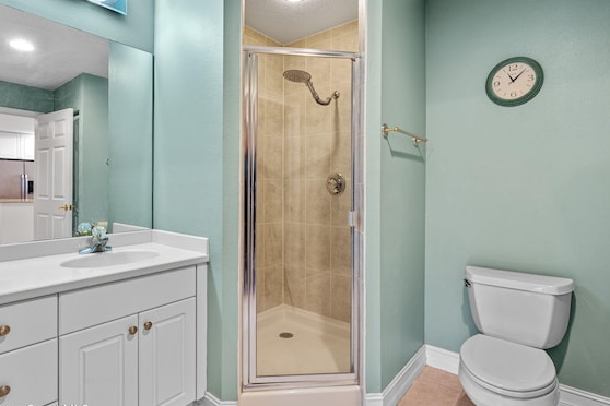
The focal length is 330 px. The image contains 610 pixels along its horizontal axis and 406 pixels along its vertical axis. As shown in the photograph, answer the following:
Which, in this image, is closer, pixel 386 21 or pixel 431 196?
pixel 386 21

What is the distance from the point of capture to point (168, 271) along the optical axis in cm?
155

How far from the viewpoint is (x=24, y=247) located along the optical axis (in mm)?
1553

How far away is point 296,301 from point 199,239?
2.92ft

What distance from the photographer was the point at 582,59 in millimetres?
1841

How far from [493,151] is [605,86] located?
0.58 meters

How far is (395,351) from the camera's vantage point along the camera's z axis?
197 centimetres

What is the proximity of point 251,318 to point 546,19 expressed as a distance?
2339mm

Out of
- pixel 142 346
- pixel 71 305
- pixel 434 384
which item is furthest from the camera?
pixel 434 384

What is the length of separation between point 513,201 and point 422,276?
0.74 m

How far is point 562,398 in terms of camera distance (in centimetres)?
191

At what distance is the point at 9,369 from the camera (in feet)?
3.47

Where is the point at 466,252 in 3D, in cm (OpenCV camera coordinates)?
(104, 32, 222)

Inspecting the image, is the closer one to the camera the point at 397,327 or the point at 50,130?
the point at 50,130

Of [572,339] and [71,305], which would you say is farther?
[572,339]

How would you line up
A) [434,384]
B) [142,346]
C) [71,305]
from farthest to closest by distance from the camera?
[434,384] > [142,346] > [71,305]

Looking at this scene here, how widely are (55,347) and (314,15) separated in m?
2.51

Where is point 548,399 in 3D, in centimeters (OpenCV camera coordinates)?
(97, 79, 139)

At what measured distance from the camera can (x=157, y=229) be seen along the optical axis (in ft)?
6.52

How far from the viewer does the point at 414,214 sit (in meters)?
2.21

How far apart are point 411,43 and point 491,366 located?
183 centimetres

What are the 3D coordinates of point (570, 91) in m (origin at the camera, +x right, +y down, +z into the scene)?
(1.44, -0.61, 1.87)

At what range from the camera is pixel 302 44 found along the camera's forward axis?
9.15 feet
